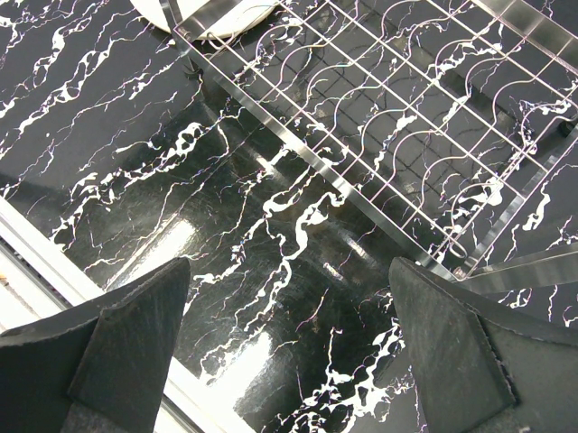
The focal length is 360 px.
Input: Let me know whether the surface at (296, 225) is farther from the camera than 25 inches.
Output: no
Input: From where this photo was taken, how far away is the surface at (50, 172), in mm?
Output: 392 millimetres
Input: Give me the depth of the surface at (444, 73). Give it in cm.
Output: 43.0 centimetres
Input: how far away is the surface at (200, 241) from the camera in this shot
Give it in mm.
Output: 375 millimetres
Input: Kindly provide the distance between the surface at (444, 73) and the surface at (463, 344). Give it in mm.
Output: 429 millimetres
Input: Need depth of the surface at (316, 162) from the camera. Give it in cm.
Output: 38.6 centimetres
